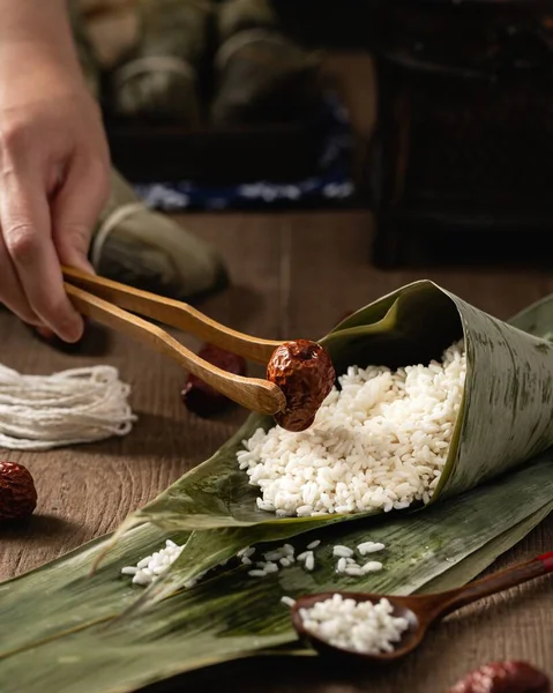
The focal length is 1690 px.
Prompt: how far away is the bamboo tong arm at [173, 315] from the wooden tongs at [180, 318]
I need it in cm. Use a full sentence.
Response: A string stretched from the wooden tongs at [180, 318] to the bamboo tong arm at [173, 315] would measure 0.3 cm.

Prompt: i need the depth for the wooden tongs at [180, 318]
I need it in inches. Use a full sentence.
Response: The wooden tongs at [180, 318] has a depth from the camera of 25.1 in.

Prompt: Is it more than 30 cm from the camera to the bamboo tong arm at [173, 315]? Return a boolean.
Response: True

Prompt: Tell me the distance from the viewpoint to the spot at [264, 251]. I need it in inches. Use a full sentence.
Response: From where the picture was taken, the spot at [264, 251] is about 34.8 in away.

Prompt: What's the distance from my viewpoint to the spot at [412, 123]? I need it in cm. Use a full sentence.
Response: The distance between the lens and the spot at [412, 123] is 82.5 cm.

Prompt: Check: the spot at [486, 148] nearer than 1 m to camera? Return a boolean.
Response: True

